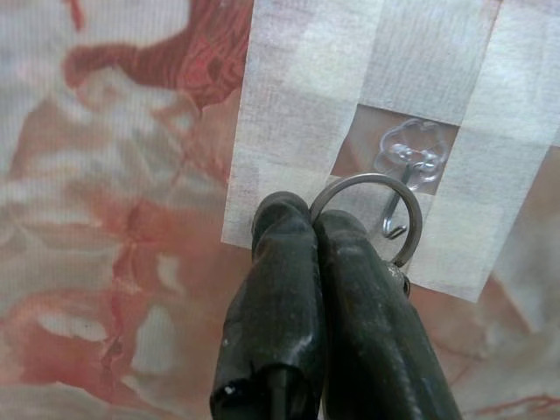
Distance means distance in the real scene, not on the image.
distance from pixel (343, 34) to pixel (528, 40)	0.055m
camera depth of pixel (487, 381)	0.170m
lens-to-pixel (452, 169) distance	0.117m
